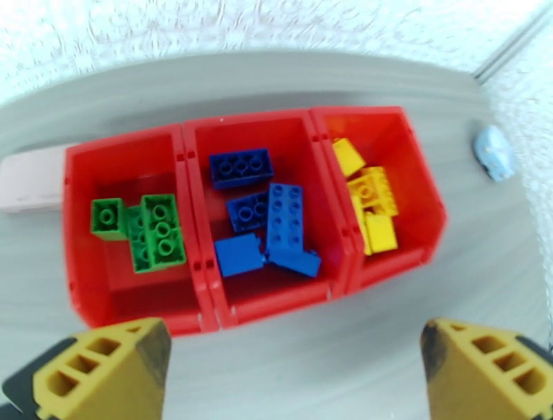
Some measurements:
From the camera's viewpoint, on which side of the blue lego near (238, 254) is the green brick near (108, 225) located: right or left?
Left
Starting a slow upward pan at the bottom of the picture, which would a viewer see before the other: the yellow brick near (350, 161) or the green brick near (108, 225)?
The green brick
If a bug swapped left and right in a detector, which object would it wrongly call the right one, the green brick near (108, 225) or the blue lego near (238, 254)?
The green brick
